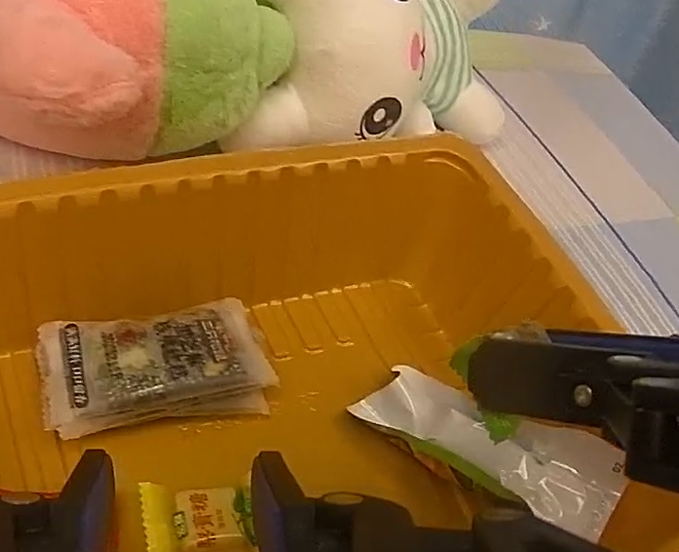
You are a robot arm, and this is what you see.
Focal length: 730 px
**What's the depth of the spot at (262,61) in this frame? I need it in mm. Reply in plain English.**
Depth: 335 mm.

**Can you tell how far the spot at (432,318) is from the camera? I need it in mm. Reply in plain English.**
Approximately 344 mm.

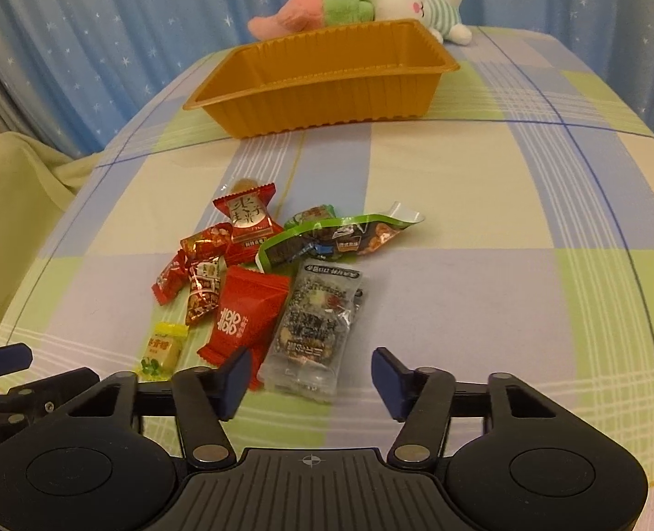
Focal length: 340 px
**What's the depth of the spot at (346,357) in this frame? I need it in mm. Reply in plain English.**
Depth: 197 mm.

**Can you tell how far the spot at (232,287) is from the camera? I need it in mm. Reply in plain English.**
Approximately 207 mm.

